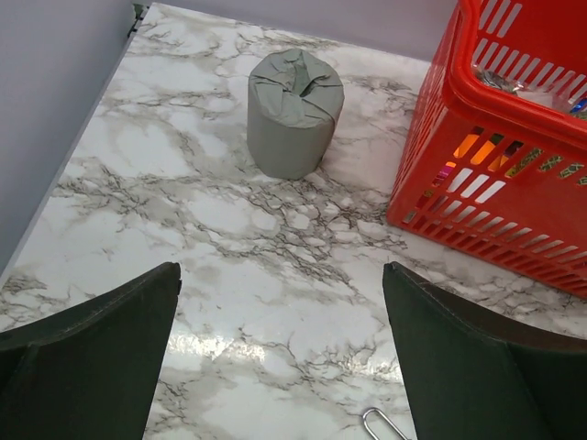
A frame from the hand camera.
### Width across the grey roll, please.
10.1 cm

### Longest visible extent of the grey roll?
15.0 cm

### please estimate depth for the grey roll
36.9 cm

